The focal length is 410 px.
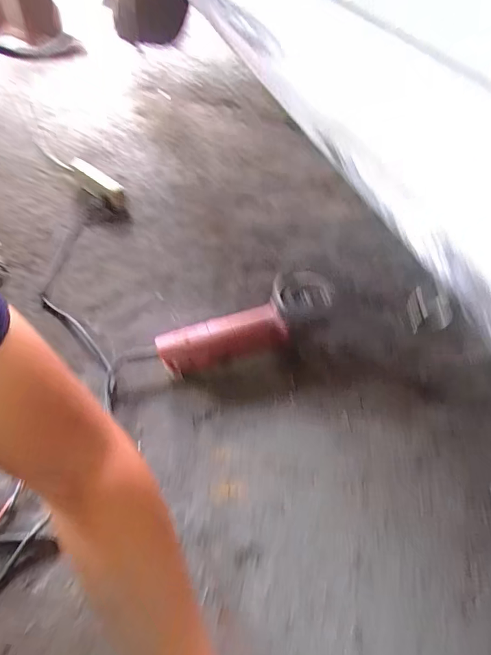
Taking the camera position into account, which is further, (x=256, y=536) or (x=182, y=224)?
(x=182, y=224)

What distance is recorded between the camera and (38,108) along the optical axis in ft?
3.947

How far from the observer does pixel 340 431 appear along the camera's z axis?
570 millimetres

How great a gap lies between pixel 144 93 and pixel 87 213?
27.80 inches

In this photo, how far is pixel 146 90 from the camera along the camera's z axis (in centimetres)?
138.0

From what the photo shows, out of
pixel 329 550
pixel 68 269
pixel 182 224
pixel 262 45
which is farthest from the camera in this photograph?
pixel 182 224

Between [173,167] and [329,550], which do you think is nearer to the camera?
[329,550]

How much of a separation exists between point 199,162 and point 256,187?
20.8cm

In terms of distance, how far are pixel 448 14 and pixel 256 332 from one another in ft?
1.575

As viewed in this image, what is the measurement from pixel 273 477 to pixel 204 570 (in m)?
0.135

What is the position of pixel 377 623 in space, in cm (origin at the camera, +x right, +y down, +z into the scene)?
(14.6, 32.8, 45.8)

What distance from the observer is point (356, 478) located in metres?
0.532

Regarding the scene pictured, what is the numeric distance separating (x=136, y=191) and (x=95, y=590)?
0.819 m

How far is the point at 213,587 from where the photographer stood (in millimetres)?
463

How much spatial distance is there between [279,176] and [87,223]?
493mm

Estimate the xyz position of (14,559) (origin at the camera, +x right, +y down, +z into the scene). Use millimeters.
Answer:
(-264, 265, 471)

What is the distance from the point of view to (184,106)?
4.043 ft

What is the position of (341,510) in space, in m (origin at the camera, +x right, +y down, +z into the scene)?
(0.120, 0.228, 0.516)

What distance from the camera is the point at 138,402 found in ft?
1.981

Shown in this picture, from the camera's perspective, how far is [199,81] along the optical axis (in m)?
1.376

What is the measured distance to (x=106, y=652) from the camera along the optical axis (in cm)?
42.3

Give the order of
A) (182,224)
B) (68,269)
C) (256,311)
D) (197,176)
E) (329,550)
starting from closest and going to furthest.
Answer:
(329,550) → (256,311) → (68,269) → (182,224) → (197,176)

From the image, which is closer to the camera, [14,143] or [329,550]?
[329,550]
